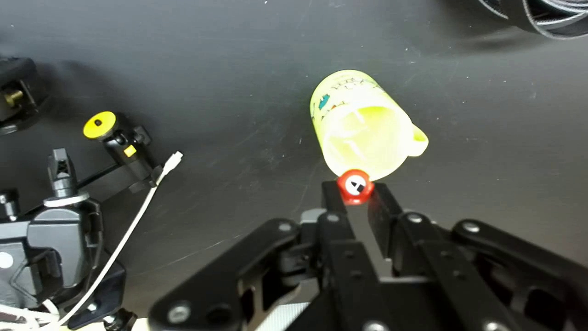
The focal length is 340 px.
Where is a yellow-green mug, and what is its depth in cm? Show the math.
Position in the image: (368, 134)
Endpoints: (318, 85), (394, 169)
Size in pixels = sqrt((394 - 318)^2 + (169 - 85)^2) = 113 px
Physical size: about 12.2 cm
Depth = focal length * physical size / size in pixels = 340 * 12.2 / 113 = 36.7 cm
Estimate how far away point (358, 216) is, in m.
0.500
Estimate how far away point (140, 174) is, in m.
0.378
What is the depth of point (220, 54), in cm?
35.1
